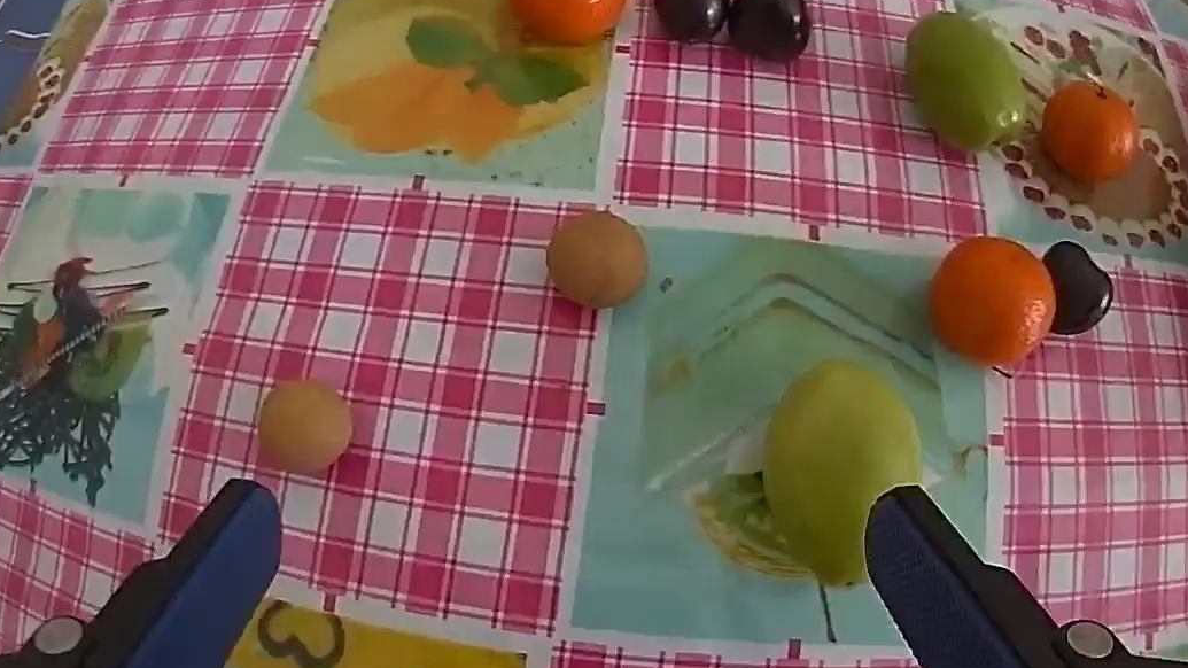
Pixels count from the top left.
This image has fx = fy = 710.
If the image's left-right axis were kept as is, which side of the orange near (992, 292) would the brown round fruit near (597, 250) be on: left or right? -> left
If the green mango-shaped fruit near (839, 436) were moved halfway toward the brown round fruit near (597, 250), would it then be left of the brown round fruit near (597, 250) in the camera's view? -> no
Does the orange near (992, 292) appear somewhere other than left of the photo's centre? -> yes
Working up from the photo's lower edge, would the brown round fruit near (597, 250) be met sooner than the green mango-shaped fruit near (839, 436)? -> no
If you stood in front of the camera, facing it, which way, right or left, would you turn your head to look straight at the green mango-shaped fruit near (839, 436)? -> left
